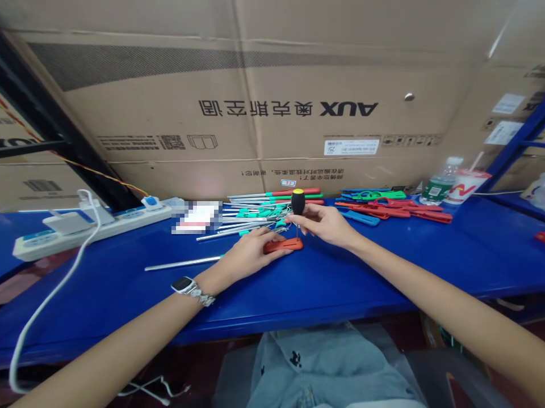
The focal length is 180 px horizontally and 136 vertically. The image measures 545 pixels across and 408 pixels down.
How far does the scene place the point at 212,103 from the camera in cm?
40.1

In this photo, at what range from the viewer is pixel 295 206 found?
0.306 meters

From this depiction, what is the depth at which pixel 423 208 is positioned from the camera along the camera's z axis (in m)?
0.442

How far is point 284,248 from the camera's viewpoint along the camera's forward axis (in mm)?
354

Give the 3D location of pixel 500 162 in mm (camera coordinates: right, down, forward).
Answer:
(724, -177, 455)

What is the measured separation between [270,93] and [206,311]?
51.0cm

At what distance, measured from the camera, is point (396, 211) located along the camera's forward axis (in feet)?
1.398

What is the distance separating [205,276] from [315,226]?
18.9 centimetres

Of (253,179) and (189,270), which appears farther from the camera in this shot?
(253,179)

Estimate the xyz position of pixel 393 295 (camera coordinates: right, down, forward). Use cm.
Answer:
(20.0, 20.1, 26.9)

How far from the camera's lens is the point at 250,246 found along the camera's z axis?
1.026 ft

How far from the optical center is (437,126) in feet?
1.295

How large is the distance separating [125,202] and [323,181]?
55.4 centimetres

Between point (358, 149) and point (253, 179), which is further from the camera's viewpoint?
point (253, 179)

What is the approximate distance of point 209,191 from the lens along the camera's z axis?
0.567m

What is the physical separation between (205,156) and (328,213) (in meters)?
0.366

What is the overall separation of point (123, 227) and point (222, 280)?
340 mm

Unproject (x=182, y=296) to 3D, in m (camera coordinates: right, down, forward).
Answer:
(-0.109, 0.156, 0.258)

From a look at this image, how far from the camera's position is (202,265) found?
1.287 feet

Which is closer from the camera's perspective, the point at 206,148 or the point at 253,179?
the point at 206,148

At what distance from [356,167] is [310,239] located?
0.305 metres
